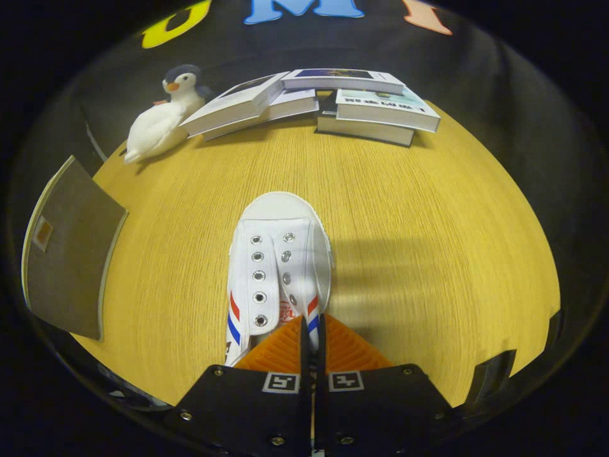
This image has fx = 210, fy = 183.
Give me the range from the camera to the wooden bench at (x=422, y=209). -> Roughly 22 cm
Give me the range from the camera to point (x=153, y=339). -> Roughly 17 cm
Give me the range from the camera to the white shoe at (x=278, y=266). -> Roughly 16 cm
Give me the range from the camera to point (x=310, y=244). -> Roughly 16 cm
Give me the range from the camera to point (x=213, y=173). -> Roughly 30 cm
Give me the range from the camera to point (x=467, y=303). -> Roughly 15 cm
